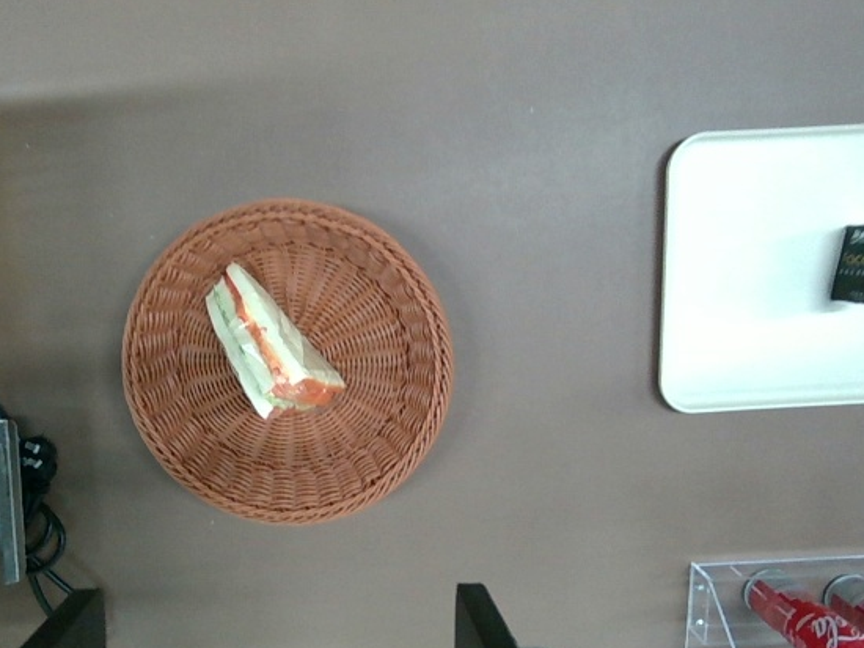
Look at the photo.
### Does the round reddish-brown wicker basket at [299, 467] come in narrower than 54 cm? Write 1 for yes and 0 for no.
1

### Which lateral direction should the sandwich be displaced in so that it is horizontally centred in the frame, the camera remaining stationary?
Right.

